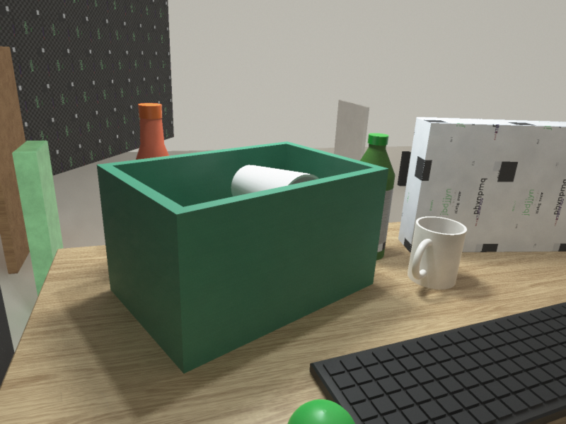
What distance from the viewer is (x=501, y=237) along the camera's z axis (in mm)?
724

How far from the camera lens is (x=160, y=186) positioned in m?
0.554

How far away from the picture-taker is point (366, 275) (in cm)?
59.2

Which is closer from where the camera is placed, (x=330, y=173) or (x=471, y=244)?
(x=330, y=173)

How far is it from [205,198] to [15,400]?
1.045ft

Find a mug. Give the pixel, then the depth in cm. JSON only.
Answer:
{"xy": [436, 252], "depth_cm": 58.7}

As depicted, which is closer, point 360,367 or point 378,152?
point 360,367

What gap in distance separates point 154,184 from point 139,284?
138 mm

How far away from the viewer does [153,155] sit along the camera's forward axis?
57.9 cm

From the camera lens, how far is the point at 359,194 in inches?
20.79

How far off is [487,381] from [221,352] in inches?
10.44

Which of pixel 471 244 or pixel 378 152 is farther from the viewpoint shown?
pixel 471 244

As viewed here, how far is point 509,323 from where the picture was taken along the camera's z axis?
504 mm

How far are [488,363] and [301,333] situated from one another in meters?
0.197

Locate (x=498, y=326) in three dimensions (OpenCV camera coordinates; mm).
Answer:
(251, 133, 497)

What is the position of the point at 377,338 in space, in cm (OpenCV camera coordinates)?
(10.9, 14.6, 49.3)

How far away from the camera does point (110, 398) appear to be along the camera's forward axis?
391 mm

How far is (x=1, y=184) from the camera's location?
2009 millimetres
